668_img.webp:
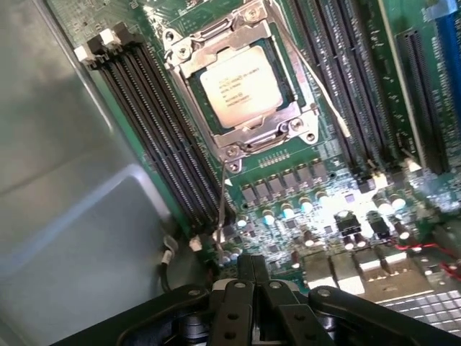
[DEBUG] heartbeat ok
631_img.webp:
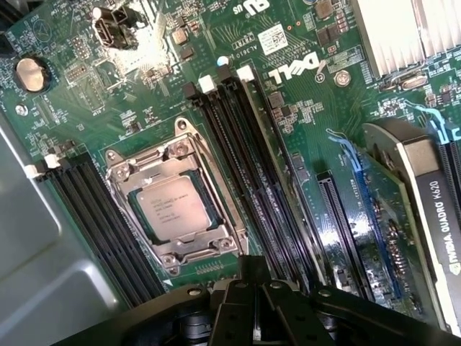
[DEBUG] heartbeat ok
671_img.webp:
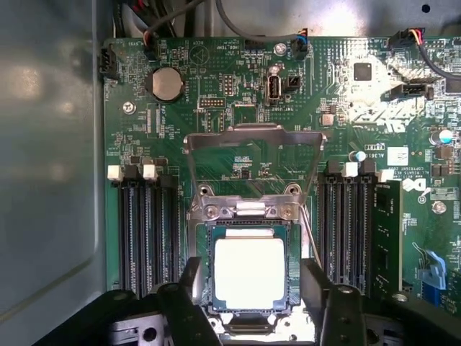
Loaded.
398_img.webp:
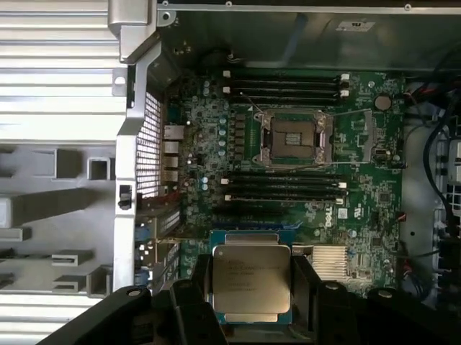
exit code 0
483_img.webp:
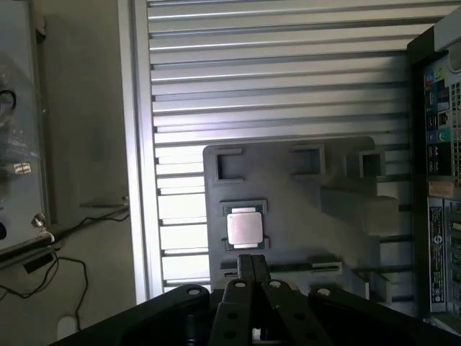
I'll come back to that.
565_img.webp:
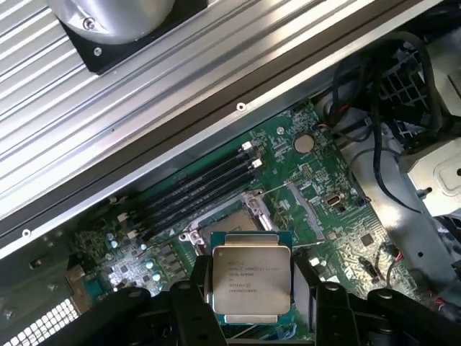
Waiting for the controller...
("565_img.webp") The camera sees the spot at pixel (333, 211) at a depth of 0.30 m.
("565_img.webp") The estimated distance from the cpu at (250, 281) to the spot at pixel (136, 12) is 0.29 m.
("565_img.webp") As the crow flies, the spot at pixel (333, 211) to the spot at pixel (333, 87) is 0.13 m.
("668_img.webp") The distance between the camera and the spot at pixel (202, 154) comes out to 0.20 m.
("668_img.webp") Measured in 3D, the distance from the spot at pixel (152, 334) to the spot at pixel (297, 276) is 0.17 m.
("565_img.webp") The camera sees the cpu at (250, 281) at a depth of 0.14 m.
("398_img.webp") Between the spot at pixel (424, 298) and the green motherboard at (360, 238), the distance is 0.11 m.
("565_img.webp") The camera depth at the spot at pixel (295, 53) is 0.15 m.
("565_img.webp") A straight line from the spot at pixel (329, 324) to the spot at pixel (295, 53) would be 0.13 m long.
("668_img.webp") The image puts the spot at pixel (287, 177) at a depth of 0.19 m.
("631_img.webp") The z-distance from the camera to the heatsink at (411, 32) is 0.13 m.
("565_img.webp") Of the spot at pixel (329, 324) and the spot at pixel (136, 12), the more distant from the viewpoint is the spot at pixel (136, 12).
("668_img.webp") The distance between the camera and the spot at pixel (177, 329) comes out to 0.09 m.
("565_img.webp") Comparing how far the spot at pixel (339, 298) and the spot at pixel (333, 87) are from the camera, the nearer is the spot at pixel (339, 298).
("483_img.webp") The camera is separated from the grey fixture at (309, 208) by 0.35 m.
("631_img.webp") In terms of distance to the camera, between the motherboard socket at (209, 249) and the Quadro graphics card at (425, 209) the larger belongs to the motherboard socket.
